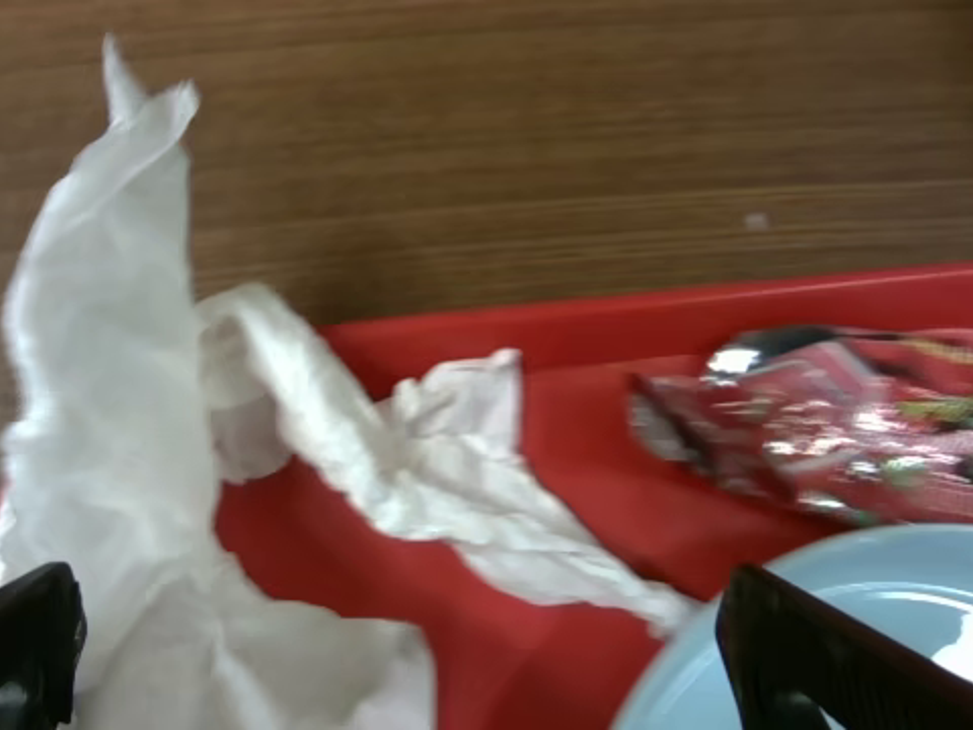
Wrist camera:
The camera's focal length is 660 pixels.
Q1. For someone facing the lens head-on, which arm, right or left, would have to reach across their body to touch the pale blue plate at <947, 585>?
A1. Right

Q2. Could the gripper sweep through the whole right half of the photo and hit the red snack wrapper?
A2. Yes

